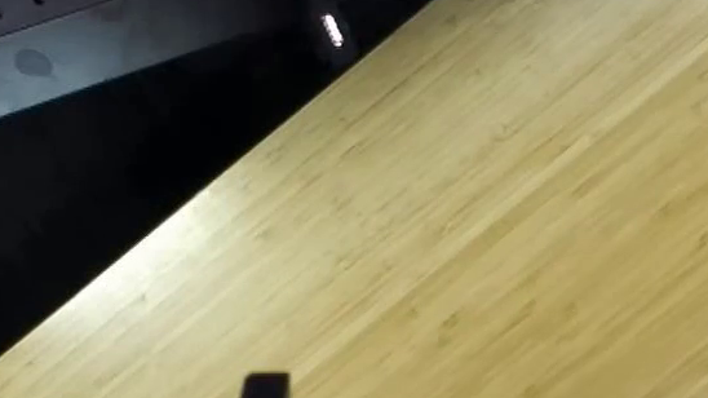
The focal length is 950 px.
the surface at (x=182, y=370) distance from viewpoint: 27in
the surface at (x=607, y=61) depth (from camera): 27in
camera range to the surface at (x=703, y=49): 27in
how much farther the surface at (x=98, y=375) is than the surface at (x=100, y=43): 4in
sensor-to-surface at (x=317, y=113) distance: 26in
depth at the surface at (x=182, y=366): 27in
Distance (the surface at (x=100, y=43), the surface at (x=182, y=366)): 9in
